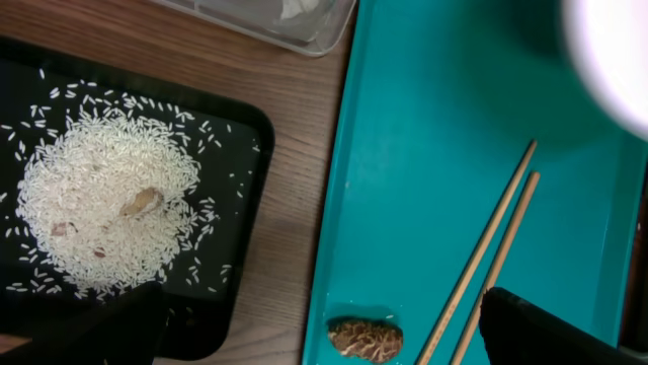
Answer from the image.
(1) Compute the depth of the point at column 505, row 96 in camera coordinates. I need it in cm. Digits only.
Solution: 30.3
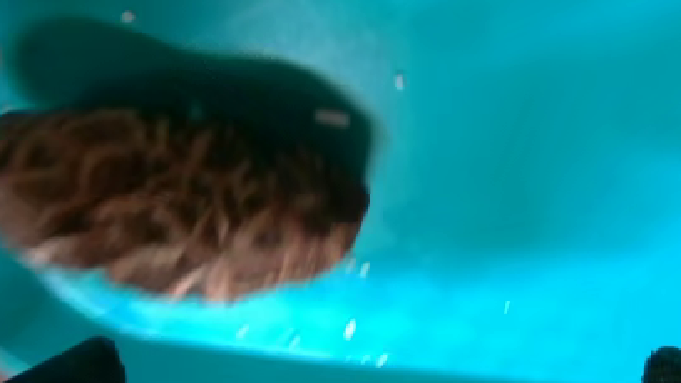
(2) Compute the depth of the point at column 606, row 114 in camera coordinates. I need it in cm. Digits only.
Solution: 10.1
